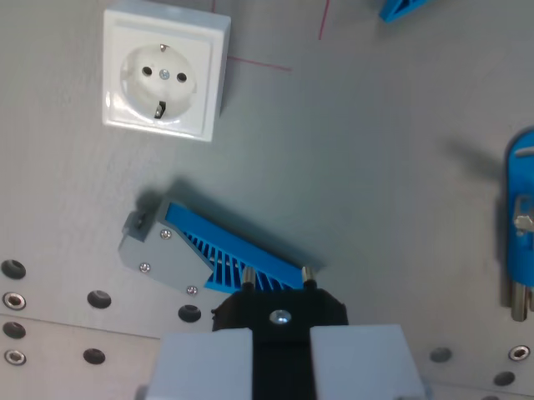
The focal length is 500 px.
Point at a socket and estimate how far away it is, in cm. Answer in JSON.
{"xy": [165, 50], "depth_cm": 26.7}
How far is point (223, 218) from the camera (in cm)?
36.1
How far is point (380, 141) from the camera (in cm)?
33.6
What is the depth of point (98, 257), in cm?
37.6
